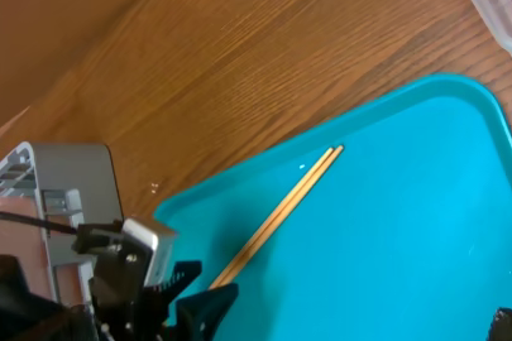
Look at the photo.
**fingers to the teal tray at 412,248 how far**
Around 26.5 cm to the teal tray at 412,248.

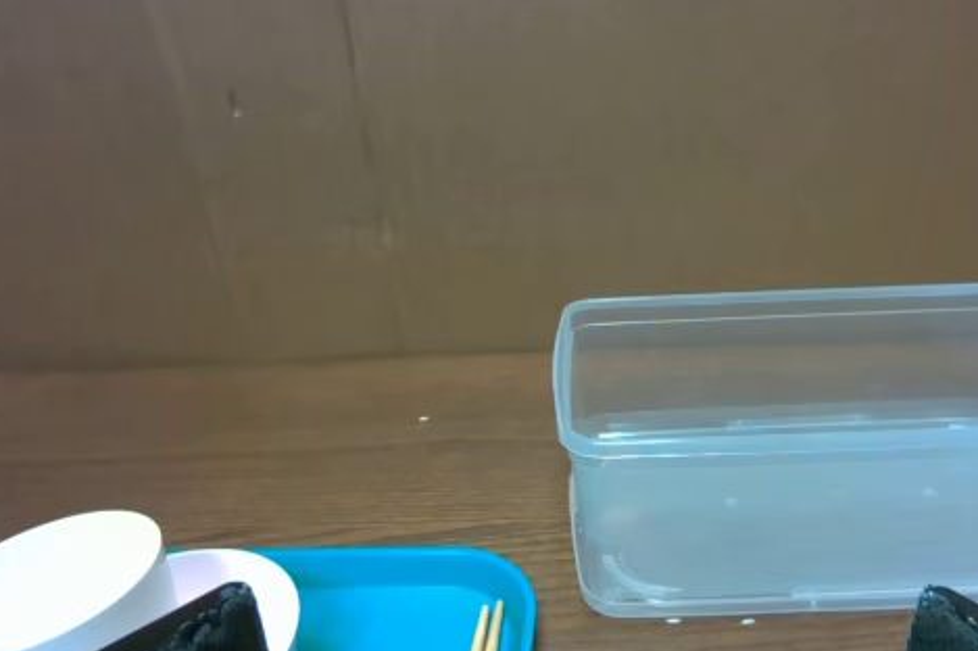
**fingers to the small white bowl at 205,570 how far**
Around 27.5 cm to the small white bowl at 205,570.

